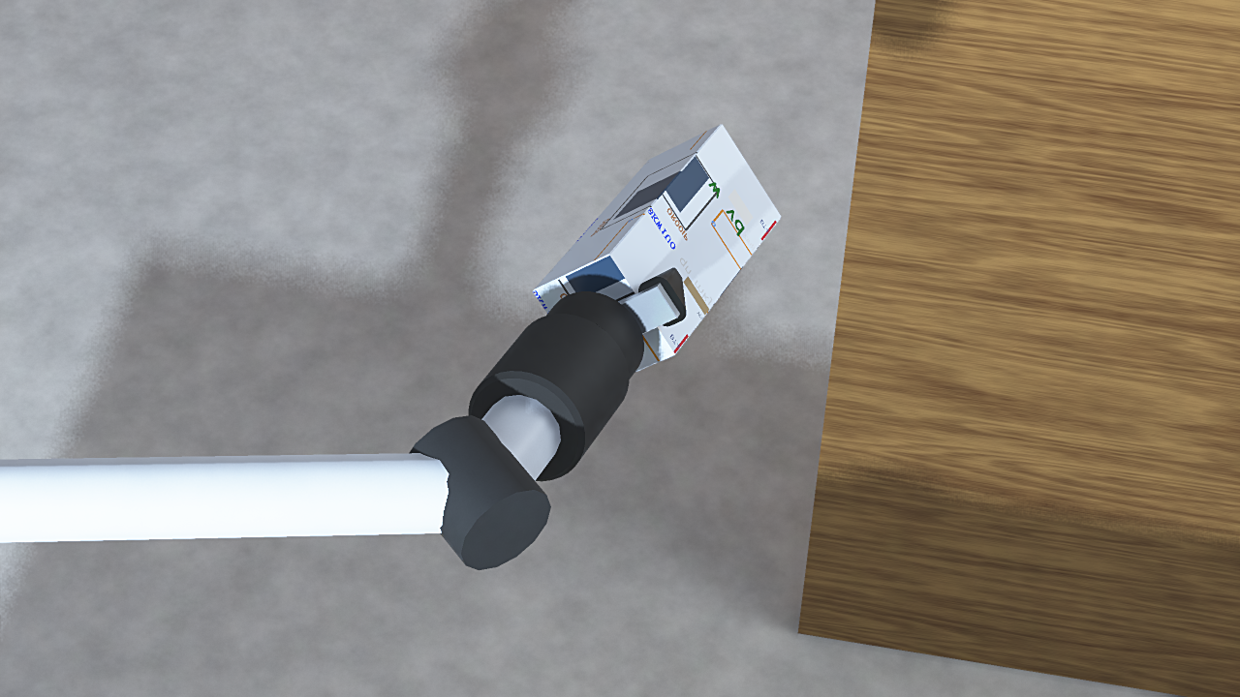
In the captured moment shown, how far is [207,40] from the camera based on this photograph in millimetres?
3700

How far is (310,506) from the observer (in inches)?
59.20

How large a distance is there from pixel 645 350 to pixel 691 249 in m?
0.081

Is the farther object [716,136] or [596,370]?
[716,136]

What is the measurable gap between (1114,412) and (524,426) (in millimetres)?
1292

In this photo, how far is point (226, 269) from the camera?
343.5 centimetres

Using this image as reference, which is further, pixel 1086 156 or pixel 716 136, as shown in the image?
pixel 1086 156

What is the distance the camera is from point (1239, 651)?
2.985 meters

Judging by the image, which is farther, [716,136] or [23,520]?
[716,136]

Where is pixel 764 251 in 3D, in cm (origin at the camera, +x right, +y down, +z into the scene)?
(17.4, -11.7, 347.8)

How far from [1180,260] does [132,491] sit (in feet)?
4.405

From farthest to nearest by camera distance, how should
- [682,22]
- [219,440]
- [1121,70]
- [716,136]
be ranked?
[682,22] → [219,440] → [1121,70] → [716,136]

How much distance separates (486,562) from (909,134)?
3.569 ft

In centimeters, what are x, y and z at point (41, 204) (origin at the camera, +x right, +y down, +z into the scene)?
(-70.0, -17.4, 349.8)

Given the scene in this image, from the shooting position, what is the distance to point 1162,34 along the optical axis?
7.863 feet

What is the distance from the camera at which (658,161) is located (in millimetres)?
1844

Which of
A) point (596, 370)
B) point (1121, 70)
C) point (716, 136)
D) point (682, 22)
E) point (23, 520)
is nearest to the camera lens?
point (23, 520)

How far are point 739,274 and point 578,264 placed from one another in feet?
5.742

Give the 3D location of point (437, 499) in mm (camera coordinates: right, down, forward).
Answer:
(-96, 79, 1518)

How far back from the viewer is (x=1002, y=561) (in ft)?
9.666

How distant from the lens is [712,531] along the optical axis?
319.2 centimetres

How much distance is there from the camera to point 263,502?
58.97 inches
